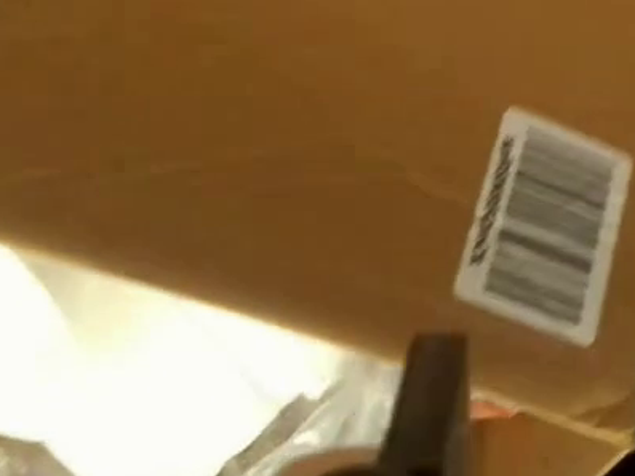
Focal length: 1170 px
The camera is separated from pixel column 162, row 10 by 39.0 centimetres.
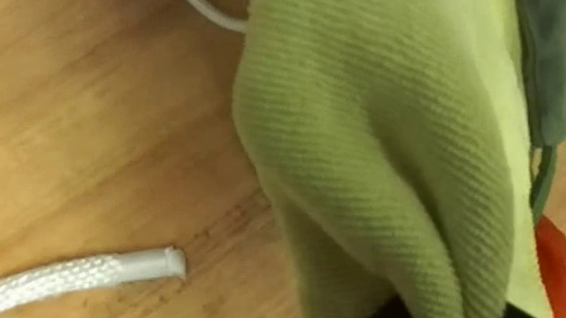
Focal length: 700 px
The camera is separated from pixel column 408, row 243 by 13.7 centimetres.
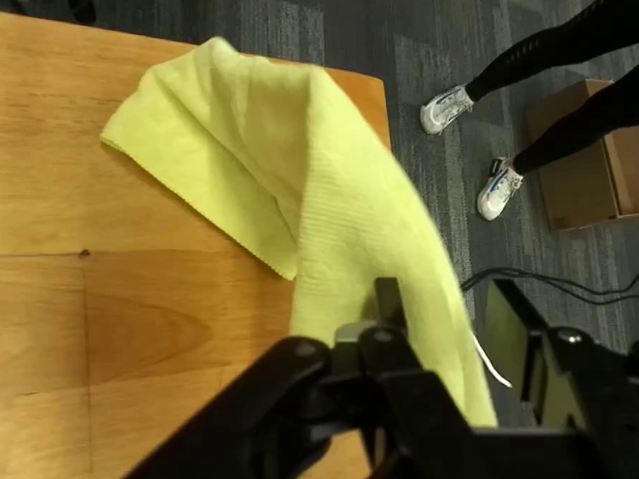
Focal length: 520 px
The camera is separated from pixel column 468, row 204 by 168.5 centimetres.
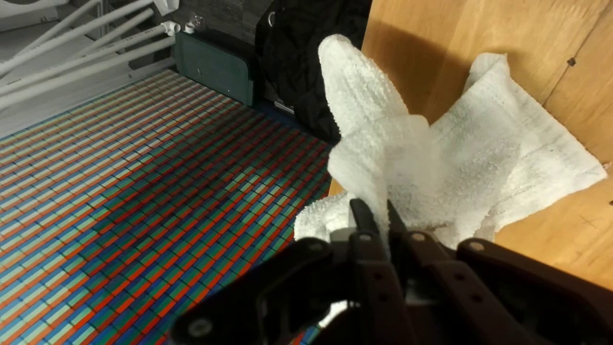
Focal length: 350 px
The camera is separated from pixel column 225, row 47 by 136.6 centimetres.
